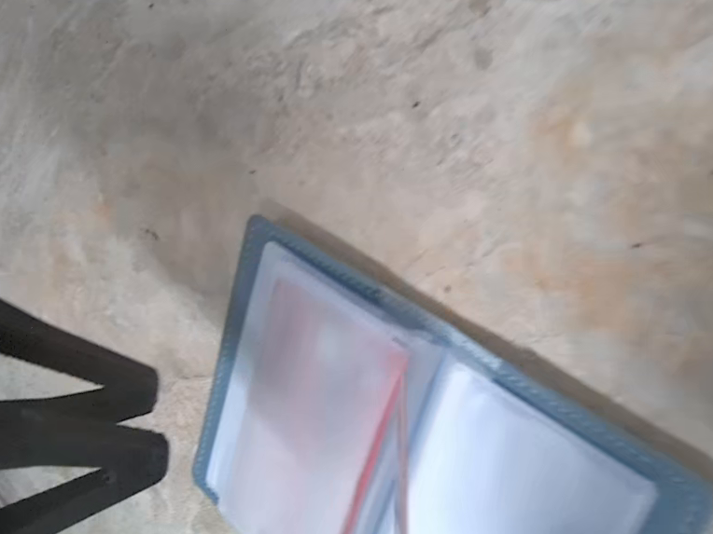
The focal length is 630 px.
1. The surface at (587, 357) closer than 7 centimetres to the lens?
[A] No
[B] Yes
A
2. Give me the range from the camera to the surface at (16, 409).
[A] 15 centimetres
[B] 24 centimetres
A
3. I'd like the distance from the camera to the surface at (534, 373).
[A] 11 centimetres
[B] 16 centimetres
B
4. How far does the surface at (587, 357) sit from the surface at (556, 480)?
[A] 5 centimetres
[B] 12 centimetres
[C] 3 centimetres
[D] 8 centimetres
C
